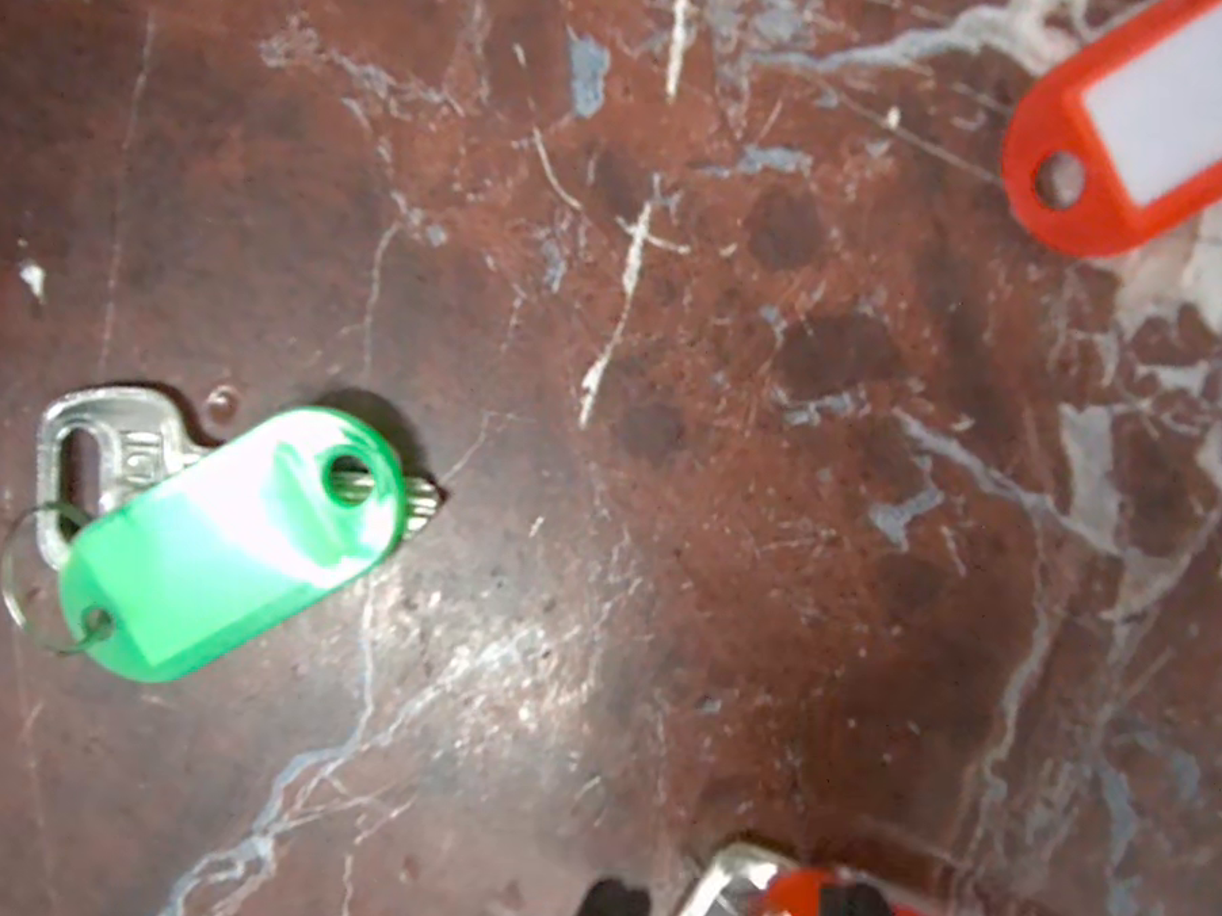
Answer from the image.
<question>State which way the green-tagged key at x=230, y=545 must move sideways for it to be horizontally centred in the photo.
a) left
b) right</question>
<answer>b) right</answer>
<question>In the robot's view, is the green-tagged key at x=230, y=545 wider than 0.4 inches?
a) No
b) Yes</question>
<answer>b) Yes</answer>
